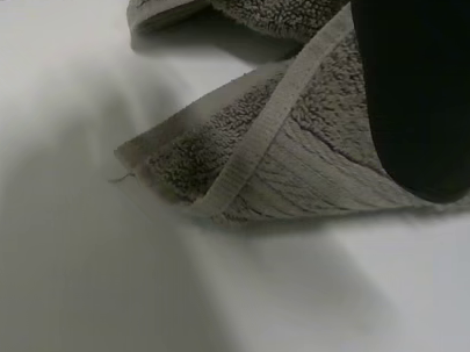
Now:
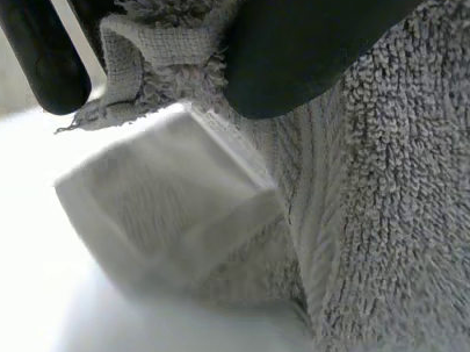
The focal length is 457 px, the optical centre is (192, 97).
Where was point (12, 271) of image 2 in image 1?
out of view
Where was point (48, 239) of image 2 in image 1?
out of view
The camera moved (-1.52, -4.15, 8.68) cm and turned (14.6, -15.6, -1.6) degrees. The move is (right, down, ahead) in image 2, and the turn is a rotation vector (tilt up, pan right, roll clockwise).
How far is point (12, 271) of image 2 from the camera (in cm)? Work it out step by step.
Match in image 1: out of view, so can't triangulate
Depth ~ 28.0 cm
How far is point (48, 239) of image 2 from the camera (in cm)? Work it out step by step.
Match in image 1: out of view, so can't triangulate
Depth ~ 30.4 cm
